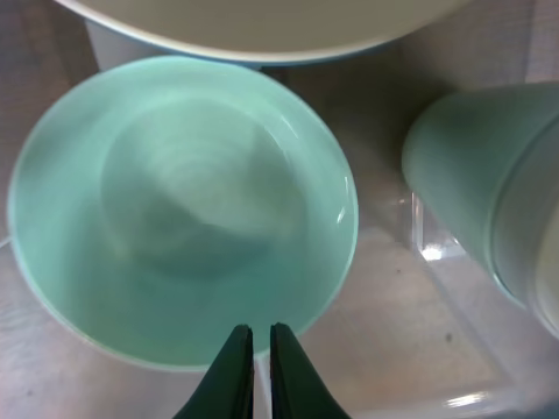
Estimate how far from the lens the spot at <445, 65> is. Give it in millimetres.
Around 188 millimetres
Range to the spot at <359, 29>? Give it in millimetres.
Around 104 millimetres
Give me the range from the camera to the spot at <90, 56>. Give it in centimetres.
Around 16.4 centimetres
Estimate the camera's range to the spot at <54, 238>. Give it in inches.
Around 5.5 inches
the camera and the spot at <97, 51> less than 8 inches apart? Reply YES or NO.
YES
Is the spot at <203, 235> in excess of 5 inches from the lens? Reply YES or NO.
YES
